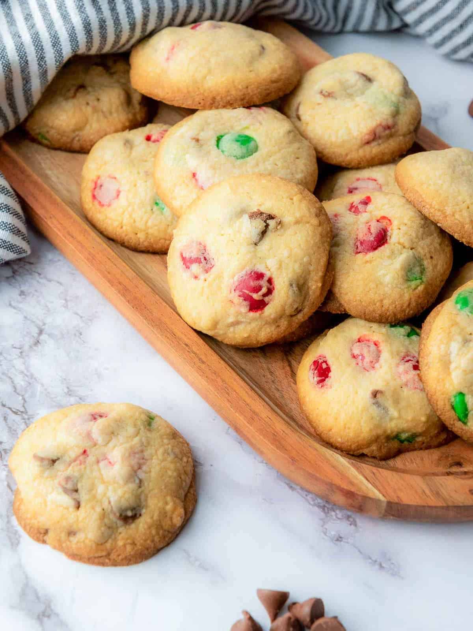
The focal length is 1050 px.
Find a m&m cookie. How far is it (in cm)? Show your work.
Position in the image: (103, 482)
Opposite edges: (12, 473), (195, 493)
Apparent size = √((195 - 12)² + (493 - 473)²) = 184 px
Actual size ≈ 5.6 cm
Distance = focal length · actual size / apparent size = 1050 · 5.6 / 184 = 32.0 cm
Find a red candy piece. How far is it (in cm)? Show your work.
Position in the image: (253, 290)
Opposite edges: (251, 269), (255, 312)
Apparent size = √((255 - 251)² + (312 - 269)²) = 43 px
Actual size ≈ 1.4 cm
Distance = focal length · actual size / apparent size = 1050 · 1.4 / 43 = 34.2 cm
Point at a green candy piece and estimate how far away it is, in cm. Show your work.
Position in the image: (236, 145)
Opposite edges: (216, 142), (257, 148)
Apparent size = √((257 - 216)² + (148 - 142)²) = 41 px
Actual size ≈ 1.4 cm
Distance = focal length · actual size / apparent size = 1050 · 1.4 / 41 = 35.9 cm
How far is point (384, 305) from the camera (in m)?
0.338
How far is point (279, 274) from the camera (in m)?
0.333
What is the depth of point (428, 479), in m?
0.320
